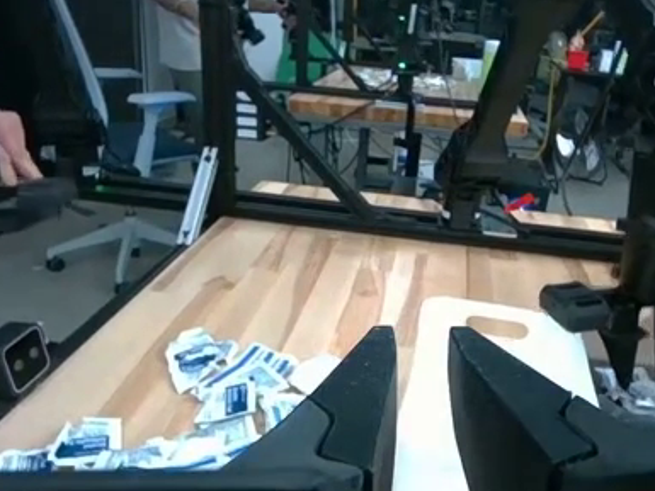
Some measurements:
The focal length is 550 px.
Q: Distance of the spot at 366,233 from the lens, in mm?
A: I'd estimate 836 millimeters.
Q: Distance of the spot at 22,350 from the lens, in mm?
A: I'd estimate 477 millimeters.
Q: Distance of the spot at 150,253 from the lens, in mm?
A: I'd estimate 2661 millimeters.
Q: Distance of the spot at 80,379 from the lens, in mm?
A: I'd estimate 511 millimeters.
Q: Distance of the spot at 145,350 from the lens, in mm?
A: I'd estimate 555 millimeters.
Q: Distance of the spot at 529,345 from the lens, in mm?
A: I'd estimate 546 millimeters.
